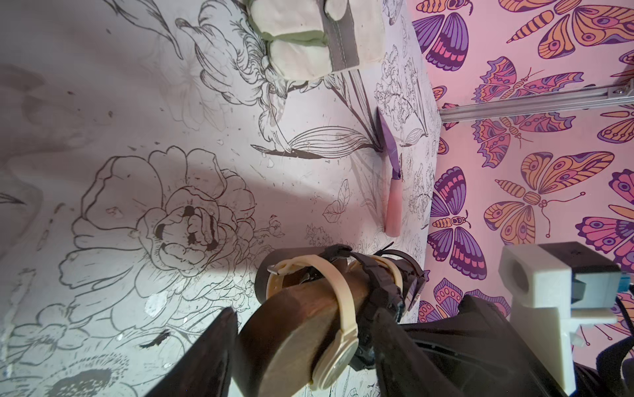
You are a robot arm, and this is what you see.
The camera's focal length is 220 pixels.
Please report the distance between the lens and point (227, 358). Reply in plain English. I'd estimate 6.8 cm.
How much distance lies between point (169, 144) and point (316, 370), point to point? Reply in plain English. roughly 14.0 cm
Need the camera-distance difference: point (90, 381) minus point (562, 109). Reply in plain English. About -50.0 cm.
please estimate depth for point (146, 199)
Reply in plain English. I'd say 12.5 cm.
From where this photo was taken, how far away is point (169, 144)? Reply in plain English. Roughly 13.3 cm from the viewpoint.
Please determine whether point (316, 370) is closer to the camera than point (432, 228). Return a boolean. true
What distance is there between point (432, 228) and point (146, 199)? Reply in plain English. ~82.0 cm
